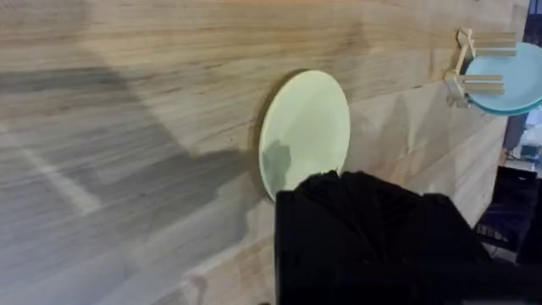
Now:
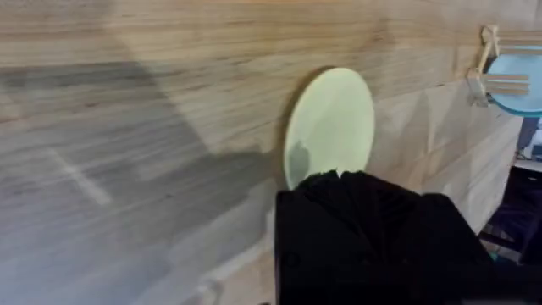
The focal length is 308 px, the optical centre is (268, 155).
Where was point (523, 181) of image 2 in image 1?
[514, 181]
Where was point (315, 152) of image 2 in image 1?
[294, 153]
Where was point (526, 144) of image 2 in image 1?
[515, 144]
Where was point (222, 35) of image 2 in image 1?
[193, 40]
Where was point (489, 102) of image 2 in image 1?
[468, 102]
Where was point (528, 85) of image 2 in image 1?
[503, 85]
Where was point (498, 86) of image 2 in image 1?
[475, 87]
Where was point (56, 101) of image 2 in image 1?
[30, 104]
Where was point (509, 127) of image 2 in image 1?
[493, 127]
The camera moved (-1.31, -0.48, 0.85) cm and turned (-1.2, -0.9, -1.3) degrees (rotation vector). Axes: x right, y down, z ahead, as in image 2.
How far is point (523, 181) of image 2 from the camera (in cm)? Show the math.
In image 1: (514, 181)
Lens distortion: small
Without the rotation = (514, 181) rotated by (1.2, 0.9, 1.3) degrees = (521, 180)
Shift in x = 521 − 523 = -2 px, too small to triangulate
Estimated depth ≈ 156.2 cm
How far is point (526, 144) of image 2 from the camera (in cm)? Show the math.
In image 1: (515, 144)
Lens distortion: small
Without the rotation = (515, 144) rotated by (1.2, 0.9, 1.3) degrees = (524, 143)
Shift in x = 524 − 526 = -2 px, too small to triangulate
Estimated depth ≈ 203.9 cm
